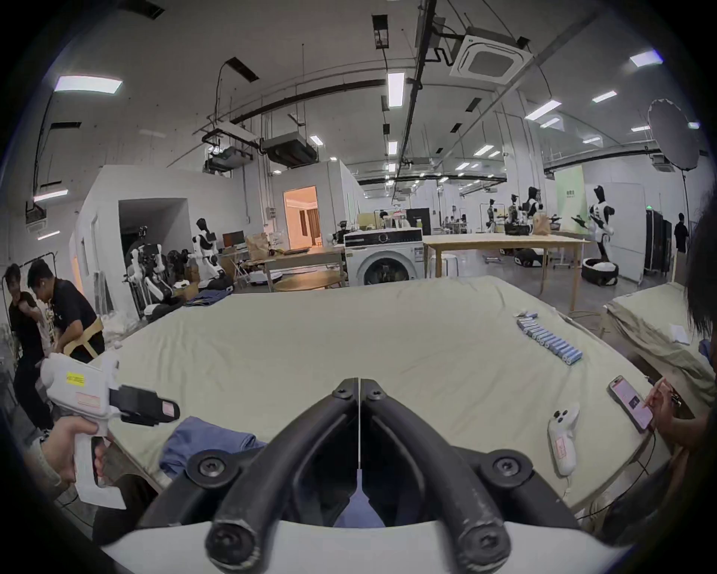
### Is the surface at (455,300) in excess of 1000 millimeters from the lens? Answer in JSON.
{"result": false}

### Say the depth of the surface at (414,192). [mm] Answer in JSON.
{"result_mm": 7441}

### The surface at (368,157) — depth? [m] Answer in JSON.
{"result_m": 7.730}

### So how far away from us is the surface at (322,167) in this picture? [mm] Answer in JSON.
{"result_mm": 5860}

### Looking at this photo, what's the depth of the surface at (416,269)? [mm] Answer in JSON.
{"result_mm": 1546}

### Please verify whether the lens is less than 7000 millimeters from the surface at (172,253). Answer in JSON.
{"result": true}

